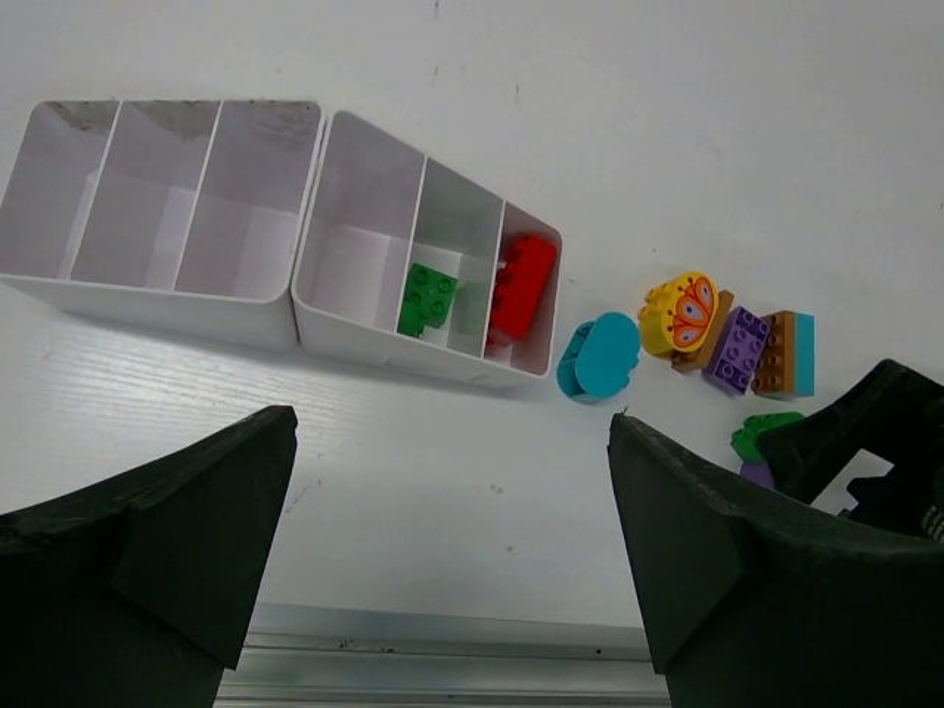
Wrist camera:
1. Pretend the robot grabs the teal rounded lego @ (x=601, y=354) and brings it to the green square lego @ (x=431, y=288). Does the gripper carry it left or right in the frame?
left
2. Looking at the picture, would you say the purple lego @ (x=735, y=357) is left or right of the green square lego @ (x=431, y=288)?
right
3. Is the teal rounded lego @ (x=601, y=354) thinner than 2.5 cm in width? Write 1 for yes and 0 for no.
0
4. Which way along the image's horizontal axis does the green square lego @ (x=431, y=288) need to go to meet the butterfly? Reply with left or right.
right
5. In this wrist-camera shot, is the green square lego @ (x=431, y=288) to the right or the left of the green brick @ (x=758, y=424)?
left
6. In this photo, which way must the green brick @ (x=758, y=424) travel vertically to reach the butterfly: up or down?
up
